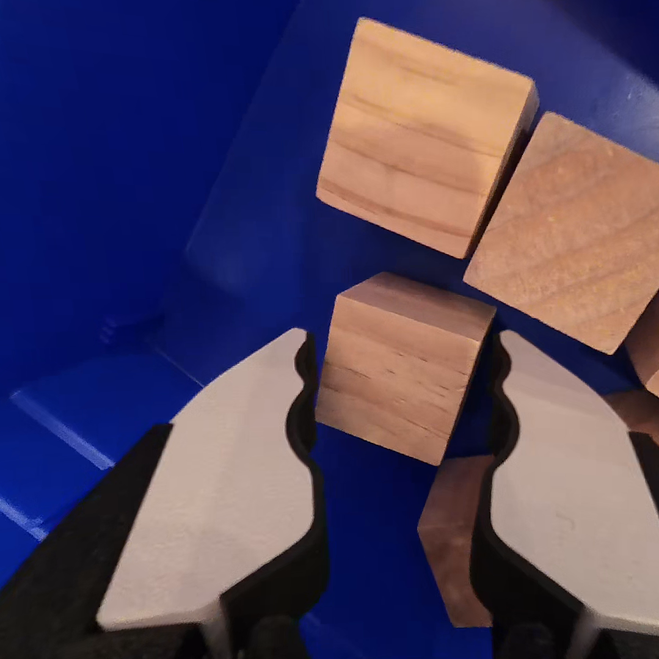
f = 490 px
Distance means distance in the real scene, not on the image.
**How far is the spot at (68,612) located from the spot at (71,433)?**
4.4 in

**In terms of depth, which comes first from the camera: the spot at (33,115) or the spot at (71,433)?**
the spot at (33,115)

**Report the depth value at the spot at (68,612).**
2.5 in

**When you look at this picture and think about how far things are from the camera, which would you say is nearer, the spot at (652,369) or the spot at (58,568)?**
the spot at (58,568)

